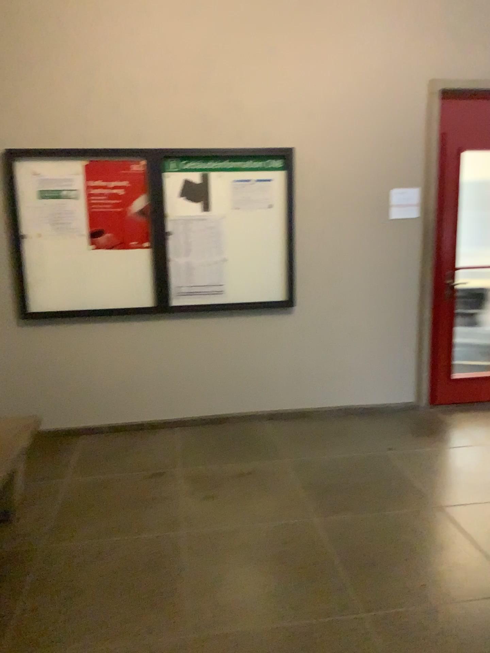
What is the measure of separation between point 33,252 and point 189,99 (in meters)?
1.49

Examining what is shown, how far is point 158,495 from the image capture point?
3002 millimetres

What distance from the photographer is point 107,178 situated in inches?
145

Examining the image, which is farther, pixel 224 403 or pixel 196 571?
pixel 224 403

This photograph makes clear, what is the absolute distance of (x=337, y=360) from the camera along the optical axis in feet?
13.6

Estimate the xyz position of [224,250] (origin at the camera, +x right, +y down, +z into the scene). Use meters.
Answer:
(-0.14, -0.50, 3.88)

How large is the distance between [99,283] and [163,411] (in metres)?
1.05

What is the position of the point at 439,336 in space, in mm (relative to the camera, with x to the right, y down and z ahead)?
(1518, 135, 4207)

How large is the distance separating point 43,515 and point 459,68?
13.0ft

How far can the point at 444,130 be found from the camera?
13.0ft

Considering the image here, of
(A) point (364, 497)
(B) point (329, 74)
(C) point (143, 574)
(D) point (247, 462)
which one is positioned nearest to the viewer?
(C) point (143, 574)

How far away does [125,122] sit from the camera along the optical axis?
11.9 ft

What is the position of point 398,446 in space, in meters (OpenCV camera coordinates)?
(1.01, 0.84, 3.55)

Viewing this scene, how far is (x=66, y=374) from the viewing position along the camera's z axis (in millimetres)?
3883

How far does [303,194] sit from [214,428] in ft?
5.98

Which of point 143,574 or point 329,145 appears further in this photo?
point 329,145

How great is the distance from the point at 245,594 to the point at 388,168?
3.00m

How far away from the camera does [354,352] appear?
414cm

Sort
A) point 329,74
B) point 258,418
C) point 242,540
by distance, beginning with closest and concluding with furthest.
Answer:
point 242,540, point 329,74, point 258,418

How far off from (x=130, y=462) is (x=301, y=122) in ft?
8.43

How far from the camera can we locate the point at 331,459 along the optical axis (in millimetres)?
3396

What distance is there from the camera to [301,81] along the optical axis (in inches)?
147
